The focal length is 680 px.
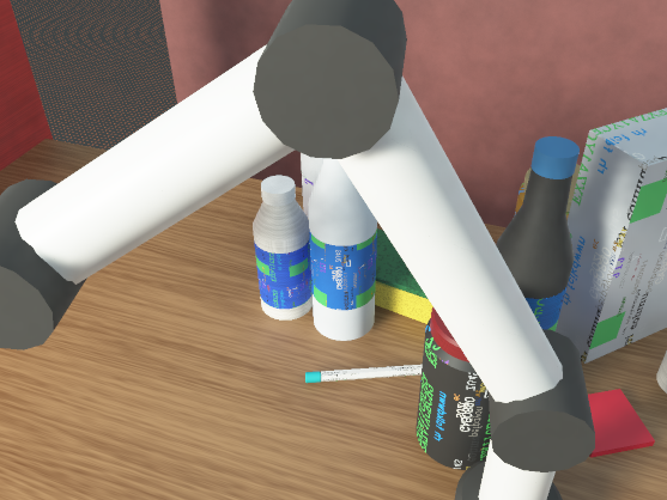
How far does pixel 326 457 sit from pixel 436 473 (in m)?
0.088

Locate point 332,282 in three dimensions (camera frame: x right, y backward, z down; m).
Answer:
(-0.001, -0.602, 0.029)

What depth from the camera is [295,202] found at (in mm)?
610

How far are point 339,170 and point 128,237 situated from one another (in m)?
0.260

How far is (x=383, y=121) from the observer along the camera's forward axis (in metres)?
0.270

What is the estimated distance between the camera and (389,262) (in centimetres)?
67.4

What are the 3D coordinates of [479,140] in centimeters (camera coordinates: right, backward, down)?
(24.3, -112.3, -18.2)

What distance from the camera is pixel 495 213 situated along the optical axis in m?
1.197

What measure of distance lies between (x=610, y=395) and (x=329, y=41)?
0.454 metres

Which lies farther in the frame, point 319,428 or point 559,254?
point 319,428

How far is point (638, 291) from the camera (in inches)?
23.01

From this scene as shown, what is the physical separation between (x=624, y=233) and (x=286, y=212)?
280mm

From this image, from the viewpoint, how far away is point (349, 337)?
64.4 cm

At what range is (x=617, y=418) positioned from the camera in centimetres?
56.2

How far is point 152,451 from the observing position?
55.3cm
